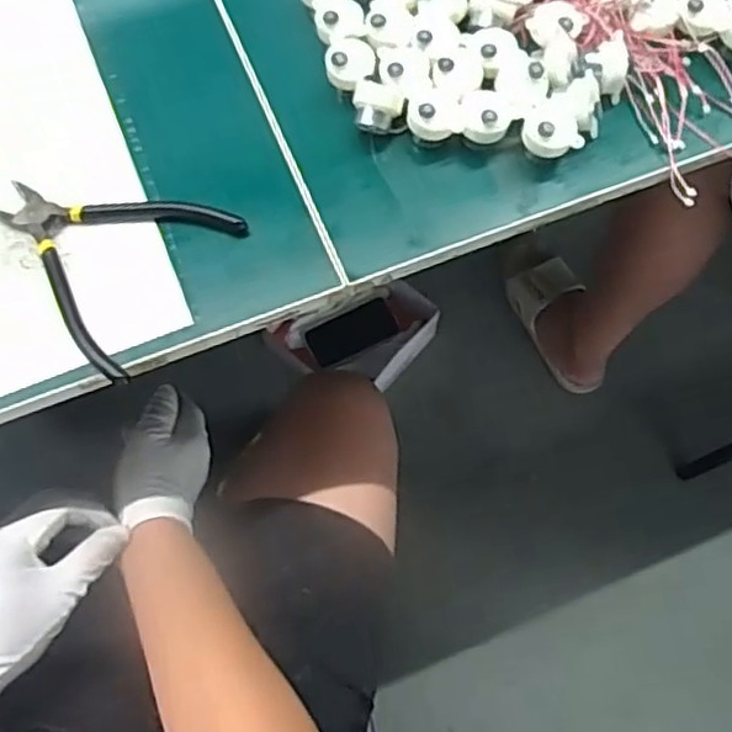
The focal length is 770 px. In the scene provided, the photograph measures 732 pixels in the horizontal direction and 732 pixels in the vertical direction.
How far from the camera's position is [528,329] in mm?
1181

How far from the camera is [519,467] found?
3.848 ft

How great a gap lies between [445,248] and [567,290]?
0.712 meters

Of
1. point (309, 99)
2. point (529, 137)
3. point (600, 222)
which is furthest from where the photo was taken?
point (600, 222)

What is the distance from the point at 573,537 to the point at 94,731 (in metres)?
0.791

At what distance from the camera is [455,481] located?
46.39 inches

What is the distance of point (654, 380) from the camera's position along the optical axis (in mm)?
1156

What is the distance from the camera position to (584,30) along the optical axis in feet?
1.662

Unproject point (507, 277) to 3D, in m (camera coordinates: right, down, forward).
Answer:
(0.214, -0.134, 1.161)

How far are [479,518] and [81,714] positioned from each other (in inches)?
29.13

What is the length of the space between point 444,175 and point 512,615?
0.776 metres

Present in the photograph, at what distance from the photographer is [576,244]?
1.103 metres

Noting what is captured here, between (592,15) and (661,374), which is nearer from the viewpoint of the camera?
(592,15)

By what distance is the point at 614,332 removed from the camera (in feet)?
3.675

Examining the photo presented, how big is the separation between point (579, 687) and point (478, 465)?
1.085 ft

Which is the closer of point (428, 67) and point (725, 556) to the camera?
point (428, 67)

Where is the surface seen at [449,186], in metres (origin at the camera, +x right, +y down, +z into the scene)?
(0.054, -0.116, 0.490)

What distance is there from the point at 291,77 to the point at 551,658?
86.3 centimetres

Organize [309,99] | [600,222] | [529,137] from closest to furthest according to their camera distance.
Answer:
1. [529,137]
2. [309,99]
3. [600,222]

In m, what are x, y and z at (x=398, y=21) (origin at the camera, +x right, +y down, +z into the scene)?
(0.022, -0.228, 0.500)

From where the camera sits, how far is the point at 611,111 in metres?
0.503

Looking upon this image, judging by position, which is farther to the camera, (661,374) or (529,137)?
(661,374)

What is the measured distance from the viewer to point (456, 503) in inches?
45.92
